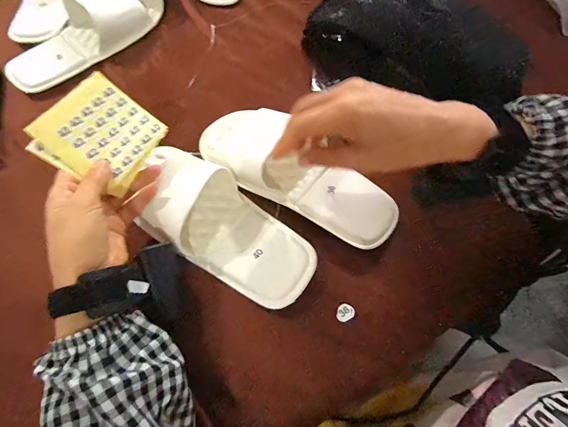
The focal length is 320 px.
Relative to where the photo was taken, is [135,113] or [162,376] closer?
[162,376]

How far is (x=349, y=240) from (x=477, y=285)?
21.8cm

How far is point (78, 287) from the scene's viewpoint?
24.0cm

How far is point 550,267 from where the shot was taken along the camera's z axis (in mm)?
359

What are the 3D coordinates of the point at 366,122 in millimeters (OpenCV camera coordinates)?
(60, -66, 232)

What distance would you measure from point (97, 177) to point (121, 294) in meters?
0.11

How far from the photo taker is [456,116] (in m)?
0.23

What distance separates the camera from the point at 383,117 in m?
0.23

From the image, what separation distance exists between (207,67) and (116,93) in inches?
6.62

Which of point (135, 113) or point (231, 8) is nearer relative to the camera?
point (135, 113)

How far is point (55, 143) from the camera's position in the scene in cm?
29.0

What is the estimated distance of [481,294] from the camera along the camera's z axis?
417mm

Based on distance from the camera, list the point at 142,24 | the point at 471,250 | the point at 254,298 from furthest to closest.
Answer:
the point at 142,24
the point at 471,250
the point at 254,298

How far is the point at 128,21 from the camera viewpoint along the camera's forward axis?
44.4 centimetres

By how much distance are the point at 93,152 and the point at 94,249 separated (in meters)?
0.10

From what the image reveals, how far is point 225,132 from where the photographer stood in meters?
0.39

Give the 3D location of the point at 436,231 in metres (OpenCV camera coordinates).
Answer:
(0.207, 0.025, 0.435)

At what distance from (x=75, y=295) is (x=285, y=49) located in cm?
39.6

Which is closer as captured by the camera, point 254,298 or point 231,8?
point 254,298

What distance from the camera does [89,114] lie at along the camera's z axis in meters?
0.30

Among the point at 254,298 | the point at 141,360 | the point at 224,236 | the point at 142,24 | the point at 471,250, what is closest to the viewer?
the point at 141,360

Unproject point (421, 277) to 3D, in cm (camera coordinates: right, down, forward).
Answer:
(19.5, 9.0, 45.3)

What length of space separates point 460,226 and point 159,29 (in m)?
0.51
